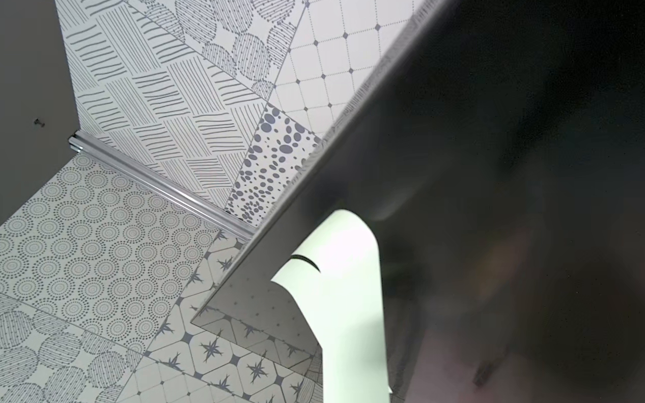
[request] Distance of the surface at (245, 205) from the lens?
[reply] about 84.3 centimeters
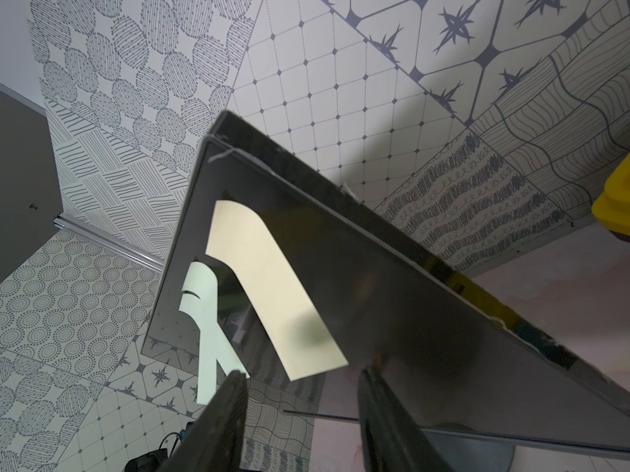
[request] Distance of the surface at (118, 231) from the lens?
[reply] about 77.3 centimeters
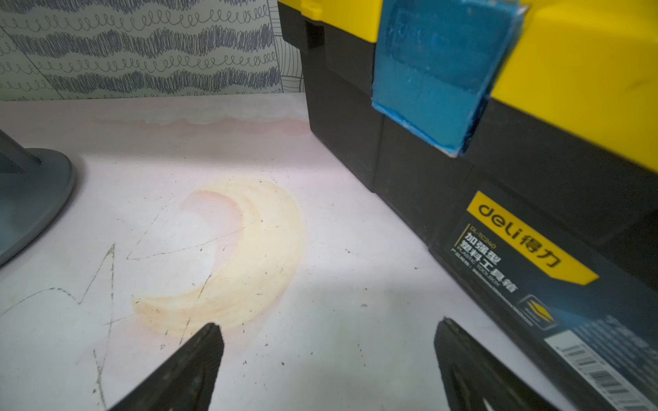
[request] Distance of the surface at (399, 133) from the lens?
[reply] about 15.4 centimeters
